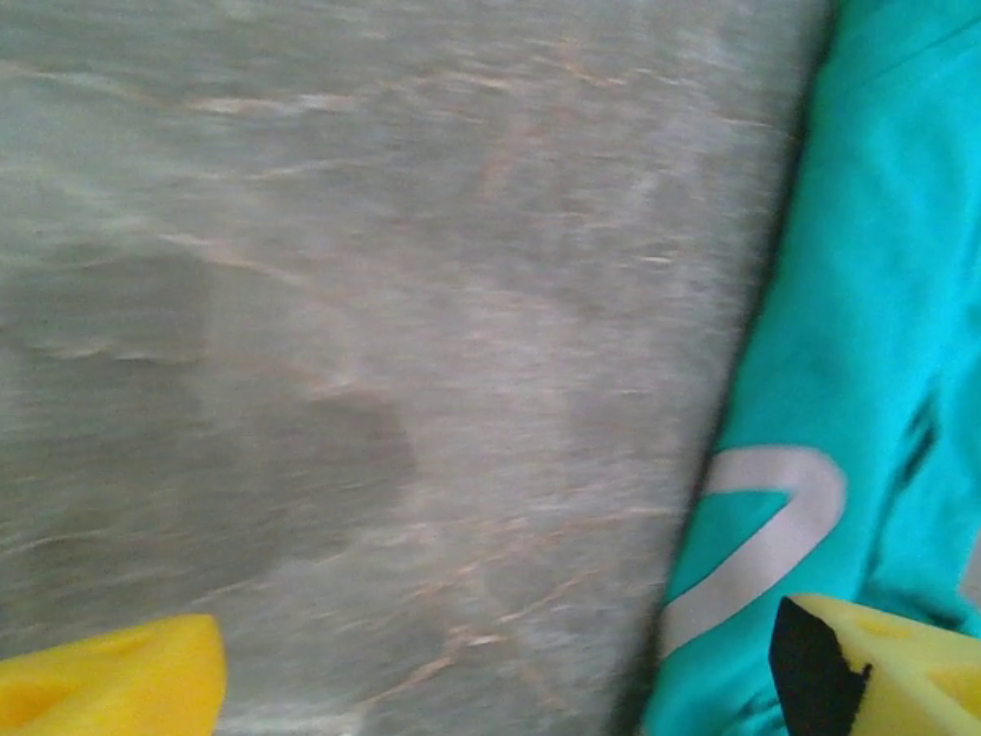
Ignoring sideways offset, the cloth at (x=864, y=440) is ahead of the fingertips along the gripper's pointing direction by 8.5cm.
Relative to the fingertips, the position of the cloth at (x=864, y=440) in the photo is higher.
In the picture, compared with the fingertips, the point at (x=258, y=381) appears higher.
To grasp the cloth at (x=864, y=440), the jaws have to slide right.
